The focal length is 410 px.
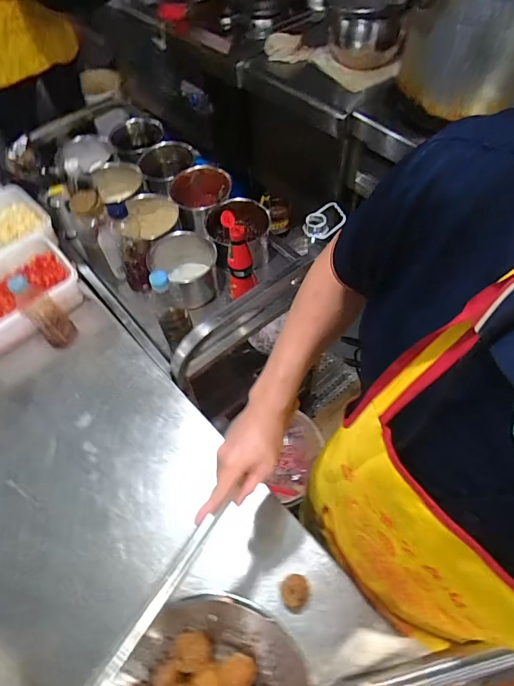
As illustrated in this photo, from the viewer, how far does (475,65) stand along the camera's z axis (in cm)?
102.7

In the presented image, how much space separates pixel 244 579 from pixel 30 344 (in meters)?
0.633

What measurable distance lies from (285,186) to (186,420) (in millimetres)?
1083

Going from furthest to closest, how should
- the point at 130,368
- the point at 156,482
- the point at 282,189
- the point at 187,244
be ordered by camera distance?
the point at 282,189, the point at 187,244, the point at 130,368, the point at 156,482

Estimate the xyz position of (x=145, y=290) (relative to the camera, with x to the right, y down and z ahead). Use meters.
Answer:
(-0.270, -0.124, 1.001)

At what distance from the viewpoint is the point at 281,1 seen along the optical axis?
63.44 inches

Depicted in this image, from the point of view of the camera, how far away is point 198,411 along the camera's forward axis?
2.488 ft

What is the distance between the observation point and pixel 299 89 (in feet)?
4.501

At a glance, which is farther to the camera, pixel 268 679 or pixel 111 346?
pixel 111 346

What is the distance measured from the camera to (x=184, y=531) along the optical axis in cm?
66.0

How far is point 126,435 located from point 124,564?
0.692 ft

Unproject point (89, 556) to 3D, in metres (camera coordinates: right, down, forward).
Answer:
(-0.269, 0.343, 0.643)

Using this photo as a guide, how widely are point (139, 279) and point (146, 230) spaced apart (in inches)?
5.26

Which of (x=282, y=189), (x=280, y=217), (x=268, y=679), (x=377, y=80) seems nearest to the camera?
(x=268, y=679)

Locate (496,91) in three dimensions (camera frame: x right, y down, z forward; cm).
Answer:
(59.2, -61.9, 106.4)

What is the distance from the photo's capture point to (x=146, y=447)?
732 mm

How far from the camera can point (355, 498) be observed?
16.27 inches

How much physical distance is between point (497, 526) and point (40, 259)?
37.06 inches

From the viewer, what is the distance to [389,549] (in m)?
0.372

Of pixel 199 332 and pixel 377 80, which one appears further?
pixel 377 80

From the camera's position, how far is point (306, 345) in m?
0.490

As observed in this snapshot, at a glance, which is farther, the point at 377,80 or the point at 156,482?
the point at 377,80

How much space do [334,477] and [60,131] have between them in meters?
1.179
